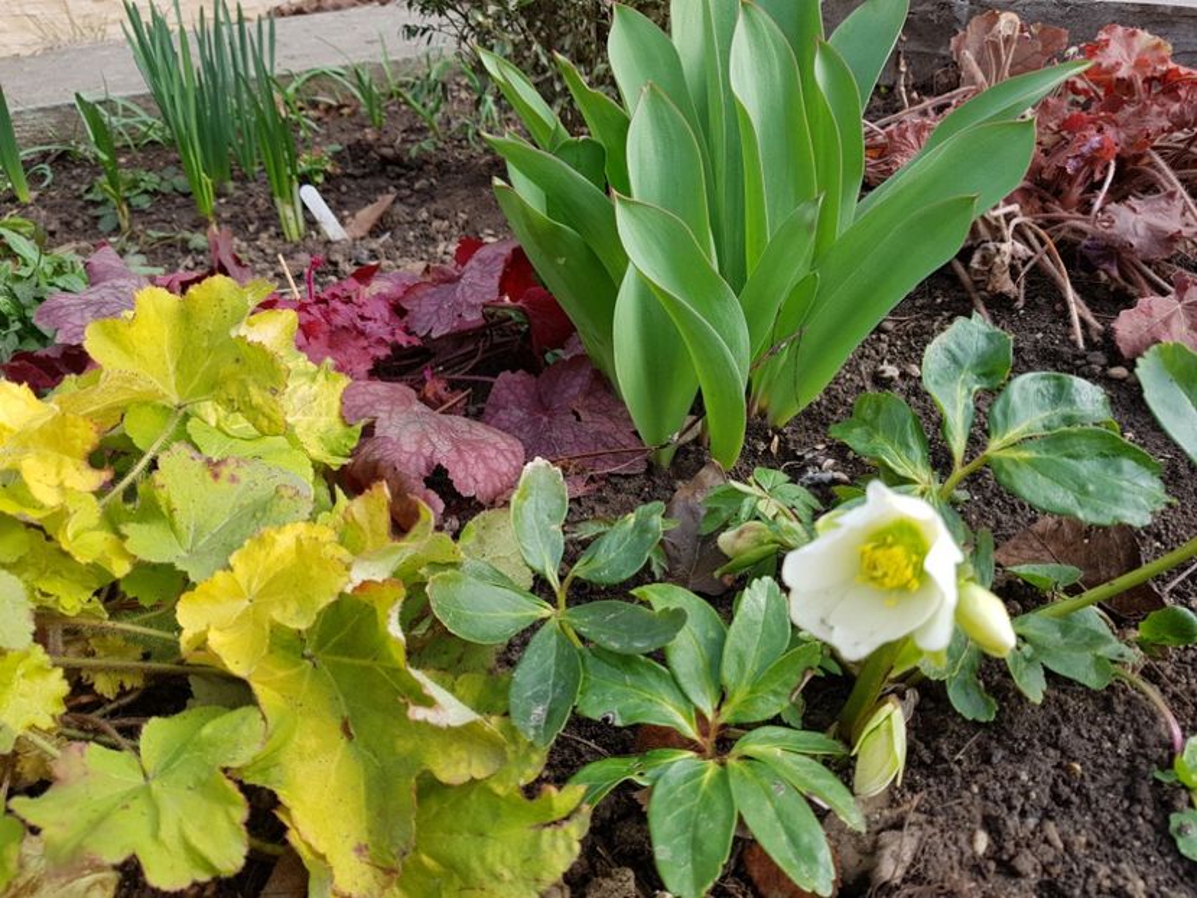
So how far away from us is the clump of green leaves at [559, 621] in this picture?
23.8 in

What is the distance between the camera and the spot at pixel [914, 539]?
19.2 in

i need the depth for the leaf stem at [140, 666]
24.6 in

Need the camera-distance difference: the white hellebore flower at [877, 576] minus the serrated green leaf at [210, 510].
-5.1 in

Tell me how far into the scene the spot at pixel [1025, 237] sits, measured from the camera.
39.4 in

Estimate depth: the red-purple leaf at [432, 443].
29.0 in

